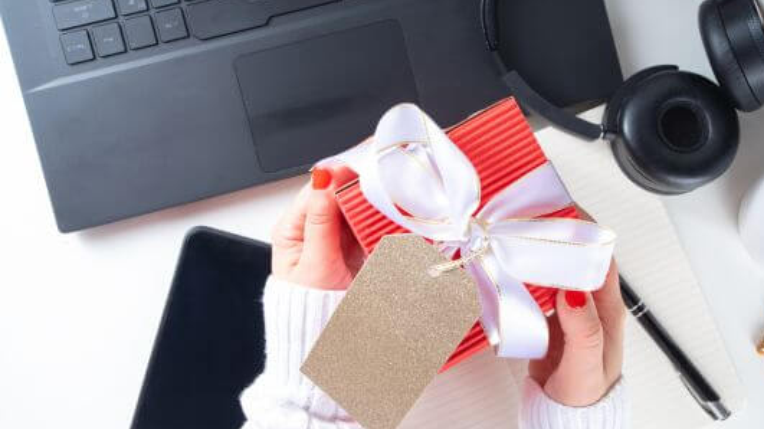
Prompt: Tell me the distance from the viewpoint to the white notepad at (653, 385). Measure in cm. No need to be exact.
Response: 66 cm

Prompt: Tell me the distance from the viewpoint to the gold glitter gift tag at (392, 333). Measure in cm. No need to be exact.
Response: 47 cm

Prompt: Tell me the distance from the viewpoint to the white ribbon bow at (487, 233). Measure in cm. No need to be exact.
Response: 50 cm

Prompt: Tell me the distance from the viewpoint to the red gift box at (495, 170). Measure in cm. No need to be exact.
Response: 52 cm

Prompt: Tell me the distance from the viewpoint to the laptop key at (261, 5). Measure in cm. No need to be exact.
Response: 67 cm

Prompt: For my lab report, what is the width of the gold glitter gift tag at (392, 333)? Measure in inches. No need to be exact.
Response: 2 in

